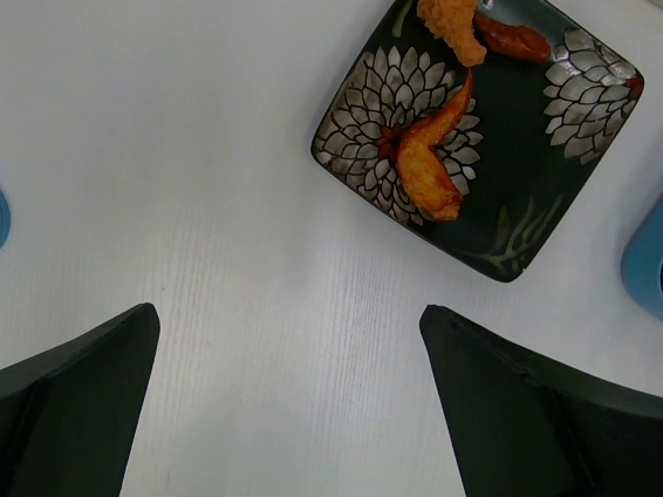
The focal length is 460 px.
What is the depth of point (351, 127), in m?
0.342
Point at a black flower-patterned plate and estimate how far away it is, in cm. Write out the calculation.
Position in the image: (540, 123)
Edges: (369, 41), (582, 186)
Size in pixels = √((582 − 369)² + (186 − 41)²) = 258 px
True size ≈ 19.4 cm
Depth = focal length × true size ÷ size in pixels = 460 × 19.4 ÷ 258 = 34.6 cm
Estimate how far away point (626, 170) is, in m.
0.366
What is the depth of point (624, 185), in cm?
36.7
